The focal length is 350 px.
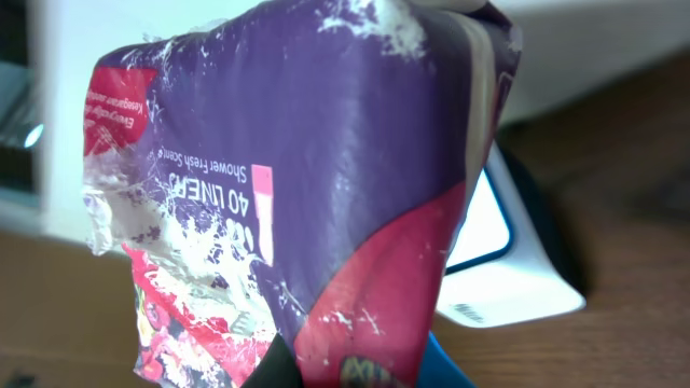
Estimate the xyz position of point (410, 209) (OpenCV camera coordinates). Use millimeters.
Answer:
(11, 3, 55)

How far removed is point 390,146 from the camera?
5.4 centimetres

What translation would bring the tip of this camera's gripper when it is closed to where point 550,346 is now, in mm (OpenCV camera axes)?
(136, 66, 132)

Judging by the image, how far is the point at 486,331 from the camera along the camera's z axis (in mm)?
264

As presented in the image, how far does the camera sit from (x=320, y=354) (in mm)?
64

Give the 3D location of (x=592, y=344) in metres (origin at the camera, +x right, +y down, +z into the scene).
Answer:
(0.152, 0.092, 0.210)

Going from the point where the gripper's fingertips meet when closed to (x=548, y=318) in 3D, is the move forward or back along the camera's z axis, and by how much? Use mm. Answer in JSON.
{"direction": "forward", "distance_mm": 139}

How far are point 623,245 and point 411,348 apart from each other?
0.229m

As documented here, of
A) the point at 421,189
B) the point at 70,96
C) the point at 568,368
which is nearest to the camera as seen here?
the point at 421,189

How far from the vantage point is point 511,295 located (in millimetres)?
198

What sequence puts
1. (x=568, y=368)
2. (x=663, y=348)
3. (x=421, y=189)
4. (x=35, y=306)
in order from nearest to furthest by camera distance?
(x=421, y=189) → (x=663, y=348) → (x=568, y=368) → (x=35, y=306)

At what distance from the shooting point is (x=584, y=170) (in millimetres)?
253

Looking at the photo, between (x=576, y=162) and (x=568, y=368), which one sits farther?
(x=576, y=162)

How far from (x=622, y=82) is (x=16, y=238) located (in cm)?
100.3

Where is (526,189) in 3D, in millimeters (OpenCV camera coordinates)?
(138, -2, 259)

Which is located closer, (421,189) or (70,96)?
(421,189)

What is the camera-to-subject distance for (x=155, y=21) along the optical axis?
258 mm

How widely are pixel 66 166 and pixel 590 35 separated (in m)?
0.596

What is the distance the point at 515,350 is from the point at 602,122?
0.584ft

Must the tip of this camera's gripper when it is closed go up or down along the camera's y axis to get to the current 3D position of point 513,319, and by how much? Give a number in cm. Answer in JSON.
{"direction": "down", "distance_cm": 5.3}

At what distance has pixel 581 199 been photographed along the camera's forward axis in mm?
247

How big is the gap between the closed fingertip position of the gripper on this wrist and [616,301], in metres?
0.204

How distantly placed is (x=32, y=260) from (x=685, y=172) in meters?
1.003

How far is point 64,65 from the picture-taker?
1.029 feet

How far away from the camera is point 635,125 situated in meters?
0.237

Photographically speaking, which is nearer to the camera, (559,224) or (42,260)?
(559,224)

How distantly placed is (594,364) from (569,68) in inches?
7.80
